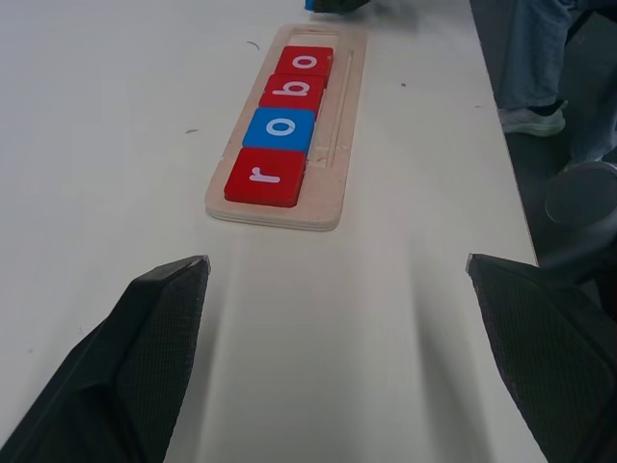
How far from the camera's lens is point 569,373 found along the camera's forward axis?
0.066 m

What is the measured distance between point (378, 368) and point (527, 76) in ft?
3.757

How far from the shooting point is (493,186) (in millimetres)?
189

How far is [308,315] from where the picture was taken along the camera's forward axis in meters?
0.150

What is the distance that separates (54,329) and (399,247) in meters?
0.144

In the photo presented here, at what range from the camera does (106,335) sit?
0.211 feet

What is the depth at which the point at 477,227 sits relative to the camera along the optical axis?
17.4cm

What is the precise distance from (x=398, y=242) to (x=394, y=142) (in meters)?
0.067

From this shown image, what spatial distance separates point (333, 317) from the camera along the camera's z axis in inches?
5.88

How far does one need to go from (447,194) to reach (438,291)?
0.055 m

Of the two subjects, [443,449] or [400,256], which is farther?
[400,256]

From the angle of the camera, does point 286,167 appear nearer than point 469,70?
Yes

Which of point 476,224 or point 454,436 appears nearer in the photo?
point 454,436

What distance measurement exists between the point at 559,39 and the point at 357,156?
1071 millimetres

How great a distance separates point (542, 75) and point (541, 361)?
46.41 inches

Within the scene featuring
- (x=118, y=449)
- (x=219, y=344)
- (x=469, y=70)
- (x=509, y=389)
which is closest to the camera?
(x=118, y=449)

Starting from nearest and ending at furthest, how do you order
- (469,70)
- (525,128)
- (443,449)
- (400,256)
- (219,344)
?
(443,449)
(219,344)
(400,256)
(469,70)
(525,128)

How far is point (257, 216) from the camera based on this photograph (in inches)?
6.91

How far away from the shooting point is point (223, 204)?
0.589 ft

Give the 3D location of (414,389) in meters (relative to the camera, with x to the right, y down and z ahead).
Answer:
(0.037, 0.054, 0.133)

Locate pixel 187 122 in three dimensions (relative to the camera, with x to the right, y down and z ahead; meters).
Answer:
(-0.071, -0.065, 0.222)

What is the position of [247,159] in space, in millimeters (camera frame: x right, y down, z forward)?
(-30, -36, 186)

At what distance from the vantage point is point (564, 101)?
1068mm
